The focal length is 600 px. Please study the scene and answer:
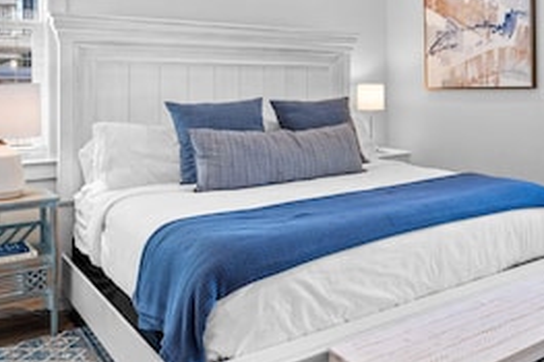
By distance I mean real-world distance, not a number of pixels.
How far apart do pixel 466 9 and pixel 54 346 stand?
3083mm

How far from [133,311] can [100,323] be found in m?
0.47

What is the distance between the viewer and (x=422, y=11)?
169 inches

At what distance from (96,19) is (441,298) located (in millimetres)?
2465

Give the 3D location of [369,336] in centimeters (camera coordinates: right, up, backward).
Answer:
(33, -50, -202)

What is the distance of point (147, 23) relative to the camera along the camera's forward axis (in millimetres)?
3684

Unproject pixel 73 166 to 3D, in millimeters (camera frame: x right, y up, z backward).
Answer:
(-1057, 108, -3633)

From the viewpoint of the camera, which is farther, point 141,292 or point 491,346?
point 141,292

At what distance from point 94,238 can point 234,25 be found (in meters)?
1.67

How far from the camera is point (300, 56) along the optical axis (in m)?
4.28

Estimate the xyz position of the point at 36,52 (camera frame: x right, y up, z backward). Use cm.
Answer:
(-130, 75, -366)

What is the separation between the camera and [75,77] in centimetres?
359

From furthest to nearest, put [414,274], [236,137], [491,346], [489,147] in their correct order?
[489,147], [236,137], [414,274], [491,346]

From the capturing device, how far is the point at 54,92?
366cm

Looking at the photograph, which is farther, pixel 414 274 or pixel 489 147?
pixel 489 147

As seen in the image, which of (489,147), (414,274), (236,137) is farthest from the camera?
(489,147)

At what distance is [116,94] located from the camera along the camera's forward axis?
3732 millimetres

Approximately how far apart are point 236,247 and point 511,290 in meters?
1.07

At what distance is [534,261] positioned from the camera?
260 centimetres

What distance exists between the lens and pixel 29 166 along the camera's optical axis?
3639 millimetres

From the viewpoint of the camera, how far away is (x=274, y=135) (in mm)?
3251

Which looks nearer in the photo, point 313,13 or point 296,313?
point 296,313

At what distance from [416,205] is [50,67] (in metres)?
2.34
